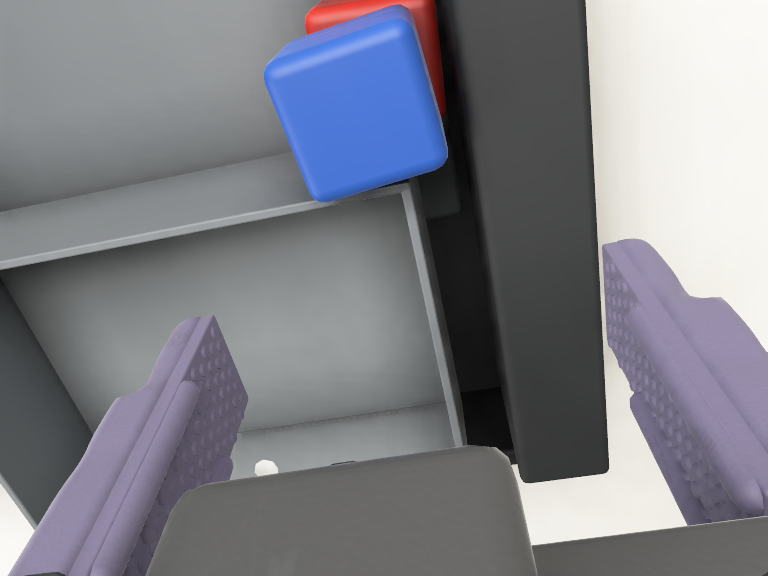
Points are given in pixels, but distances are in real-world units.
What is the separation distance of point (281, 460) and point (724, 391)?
30.7cm

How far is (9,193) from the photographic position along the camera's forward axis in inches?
13.20

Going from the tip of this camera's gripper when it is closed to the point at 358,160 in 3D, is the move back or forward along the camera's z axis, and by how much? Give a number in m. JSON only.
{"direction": "forward", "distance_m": 0.056}

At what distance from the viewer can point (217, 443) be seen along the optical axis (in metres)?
0.145

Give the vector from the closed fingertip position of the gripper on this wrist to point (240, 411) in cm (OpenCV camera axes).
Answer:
(-4.4, 2.2, 0.3)

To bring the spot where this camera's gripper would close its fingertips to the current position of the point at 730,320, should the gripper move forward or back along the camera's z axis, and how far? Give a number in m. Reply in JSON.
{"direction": "back", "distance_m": 0.048}

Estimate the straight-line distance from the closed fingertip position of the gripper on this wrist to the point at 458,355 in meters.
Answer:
0.235

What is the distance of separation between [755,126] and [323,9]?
0.740ft

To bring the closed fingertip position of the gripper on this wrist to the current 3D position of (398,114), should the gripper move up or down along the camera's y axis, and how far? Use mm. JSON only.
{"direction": "up", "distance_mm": 67}

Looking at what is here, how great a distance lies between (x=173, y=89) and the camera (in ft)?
1.003

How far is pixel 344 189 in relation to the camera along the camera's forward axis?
22.0 centimetres

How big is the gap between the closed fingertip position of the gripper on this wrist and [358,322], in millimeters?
198

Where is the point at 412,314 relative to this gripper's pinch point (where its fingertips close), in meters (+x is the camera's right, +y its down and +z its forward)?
(0.009, 0.005, 0.193)

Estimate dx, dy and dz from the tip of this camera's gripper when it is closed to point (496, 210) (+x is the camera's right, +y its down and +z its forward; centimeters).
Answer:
(3.7, -4.0, 8.7)

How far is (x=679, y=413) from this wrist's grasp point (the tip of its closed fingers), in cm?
6.7

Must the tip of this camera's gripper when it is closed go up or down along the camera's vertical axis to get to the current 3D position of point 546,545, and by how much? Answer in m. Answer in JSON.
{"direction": "down", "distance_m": 0.019}

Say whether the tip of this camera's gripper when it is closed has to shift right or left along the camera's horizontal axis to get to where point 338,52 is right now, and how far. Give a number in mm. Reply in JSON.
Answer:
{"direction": "left", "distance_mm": 21}

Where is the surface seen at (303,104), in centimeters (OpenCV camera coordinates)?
(-2.6, -6.0, 20.5)

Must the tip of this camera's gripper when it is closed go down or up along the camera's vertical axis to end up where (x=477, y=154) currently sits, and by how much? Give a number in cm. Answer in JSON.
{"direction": "up", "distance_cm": 6.0}

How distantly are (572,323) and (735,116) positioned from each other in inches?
5.72
